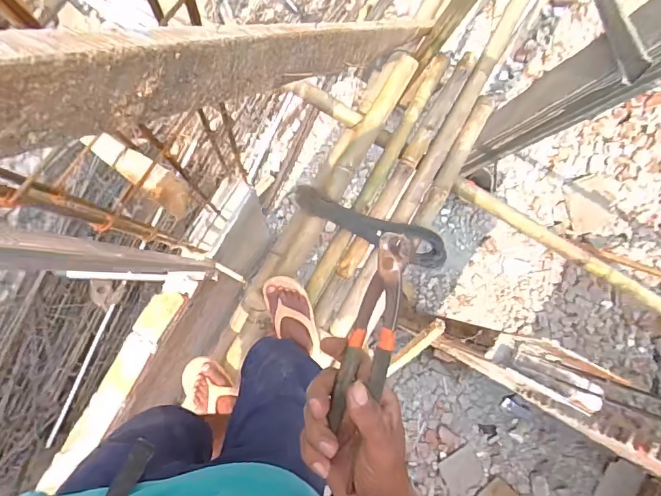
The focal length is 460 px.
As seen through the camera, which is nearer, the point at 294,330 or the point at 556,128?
the point at 294,330

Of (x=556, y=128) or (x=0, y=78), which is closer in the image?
(x=0, y=78)

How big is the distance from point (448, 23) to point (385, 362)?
1.009 meters

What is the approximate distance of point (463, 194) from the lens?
139.0 cm

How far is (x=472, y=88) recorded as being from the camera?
1.309 m

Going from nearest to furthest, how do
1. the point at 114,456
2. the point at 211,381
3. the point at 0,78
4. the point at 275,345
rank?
1. the point at 0,78
2. the point at 114,456
3. the point at 275,345
4. the point at 211,381

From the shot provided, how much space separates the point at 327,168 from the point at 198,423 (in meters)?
0.803

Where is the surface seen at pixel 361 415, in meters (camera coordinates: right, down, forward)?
(0.025, 0.130, 0.353)

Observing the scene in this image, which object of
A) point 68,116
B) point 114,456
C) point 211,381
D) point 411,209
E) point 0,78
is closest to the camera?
point 0,78

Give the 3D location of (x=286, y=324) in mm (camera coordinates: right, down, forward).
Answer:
(-112, 198, 1181)

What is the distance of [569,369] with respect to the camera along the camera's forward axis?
4.295ft

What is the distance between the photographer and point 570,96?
5.744ft

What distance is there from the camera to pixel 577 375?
1330mm

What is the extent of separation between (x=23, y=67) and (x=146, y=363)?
4.081 feet

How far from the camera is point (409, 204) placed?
1.298m

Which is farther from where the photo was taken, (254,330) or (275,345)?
(254,330)

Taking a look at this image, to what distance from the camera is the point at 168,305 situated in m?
1.268

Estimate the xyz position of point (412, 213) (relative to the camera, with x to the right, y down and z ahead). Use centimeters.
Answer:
(23.4, -9.8, 129.9)

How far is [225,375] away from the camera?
121.2cm

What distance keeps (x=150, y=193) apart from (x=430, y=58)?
104.2 centimetres

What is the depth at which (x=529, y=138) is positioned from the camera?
2093 mm

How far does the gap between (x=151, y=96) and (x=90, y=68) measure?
58 mm

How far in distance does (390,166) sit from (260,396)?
795 millimetres
